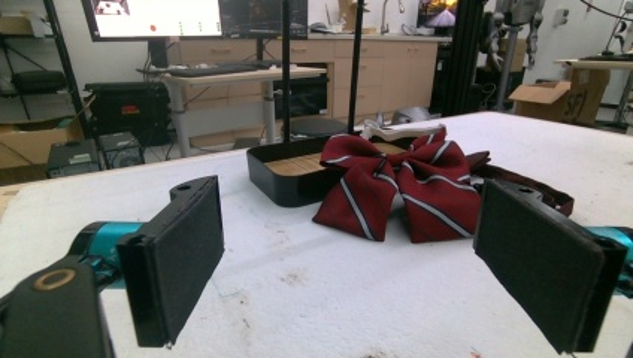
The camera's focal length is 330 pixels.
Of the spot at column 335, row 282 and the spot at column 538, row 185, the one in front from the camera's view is the spot at column 335, row 282.
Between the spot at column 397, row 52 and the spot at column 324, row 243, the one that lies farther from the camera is the spot at column 397, row 52.
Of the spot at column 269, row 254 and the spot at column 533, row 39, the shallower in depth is the spot at column 269, row 254.
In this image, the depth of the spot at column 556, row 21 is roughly 4.120 m.
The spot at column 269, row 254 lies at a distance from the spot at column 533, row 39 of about 3.921 m.
